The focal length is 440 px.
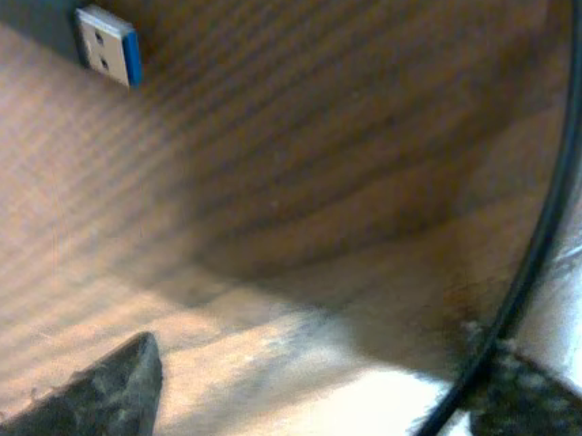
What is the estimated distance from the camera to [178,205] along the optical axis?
11.1 centimetres

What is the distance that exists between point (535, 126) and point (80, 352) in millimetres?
140

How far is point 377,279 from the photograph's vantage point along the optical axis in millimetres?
97

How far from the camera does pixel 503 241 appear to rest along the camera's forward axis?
0.085m

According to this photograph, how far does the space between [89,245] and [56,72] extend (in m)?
0.046

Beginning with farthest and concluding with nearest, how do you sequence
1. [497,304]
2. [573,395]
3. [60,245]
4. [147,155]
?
[60,245] > [147,155] > [497,304] > [573,395]

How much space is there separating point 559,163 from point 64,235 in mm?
125

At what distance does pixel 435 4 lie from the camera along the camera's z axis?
7.8cm

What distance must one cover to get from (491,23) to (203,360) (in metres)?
0.106

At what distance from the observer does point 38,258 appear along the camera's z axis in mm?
136

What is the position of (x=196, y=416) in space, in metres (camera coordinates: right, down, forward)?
(-0.028, 0.058, 0.130)

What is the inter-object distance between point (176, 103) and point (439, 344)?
0.081 m

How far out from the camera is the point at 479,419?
86 millimetres

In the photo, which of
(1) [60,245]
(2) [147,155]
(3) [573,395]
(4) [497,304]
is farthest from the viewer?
(1) [60,245]

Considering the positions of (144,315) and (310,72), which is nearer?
(310,72)

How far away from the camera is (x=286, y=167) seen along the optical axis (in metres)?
0.097

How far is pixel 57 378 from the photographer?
14.9 cm

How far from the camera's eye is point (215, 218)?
4.24 inches

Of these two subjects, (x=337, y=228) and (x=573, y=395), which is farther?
(x=337, y=228)

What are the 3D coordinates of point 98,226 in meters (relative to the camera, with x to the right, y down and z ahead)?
(-0.053, 0.002, 0.123)

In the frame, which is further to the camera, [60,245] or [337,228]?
[60,245]

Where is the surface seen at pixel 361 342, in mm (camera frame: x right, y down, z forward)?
(17, 29, 103)
